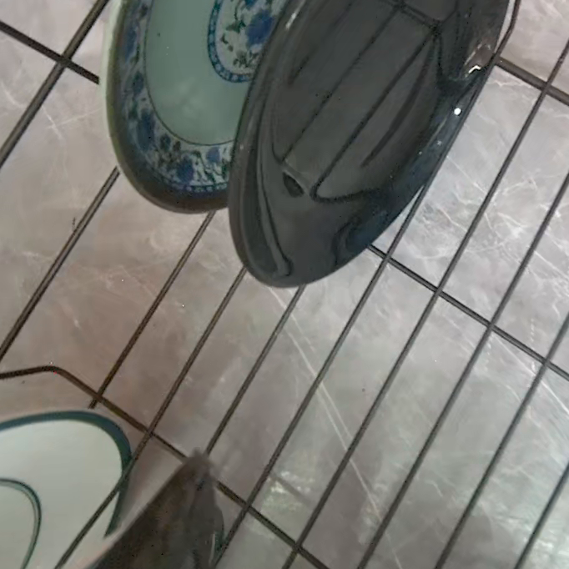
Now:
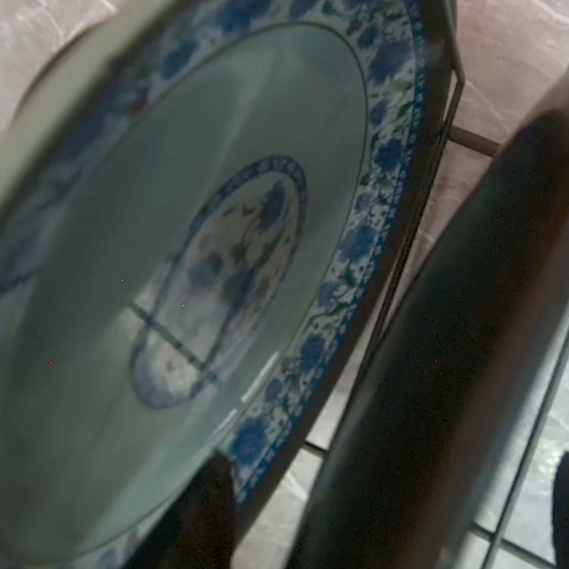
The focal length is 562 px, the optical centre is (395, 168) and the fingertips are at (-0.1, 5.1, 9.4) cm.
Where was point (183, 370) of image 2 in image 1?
[234, 64]
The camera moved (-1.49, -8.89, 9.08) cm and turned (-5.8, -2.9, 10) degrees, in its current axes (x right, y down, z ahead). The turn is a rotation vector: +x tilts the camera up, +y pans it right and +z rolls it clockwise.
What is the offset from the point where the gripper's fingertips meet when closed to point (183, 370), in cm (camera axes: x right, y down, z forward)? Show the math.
Same point in image 1: (234, 64)
Lens distortion: small
Without the rotation = (234, 64) rotated by (5.8, 2.9, -10) degrees = (241, 34)
Shift in y = 34 - 370 = -336 px
Pixels from centre = 34 - 168 = -134 px
Depth = (focal length * move down - pixels from centre * move ahead) / shift = (562 * (-8.89) - (-134) * 9.08) / (-336) = (-4996.18 - (-1216.72)) / (-336) = -3779.46 / (-336) = 11.2 cm
Right of the camera: about -4.2 cm
Down from the camera: about 3.8 cm
Offset = (right, down, depth) - fingertips = (-4.2, 3.8, 11.2) - (-0.1, 5.1, 9.4) = (-4.1, -1.3, 1.8) cm
If I closed now, would that point be between the fingertips? no
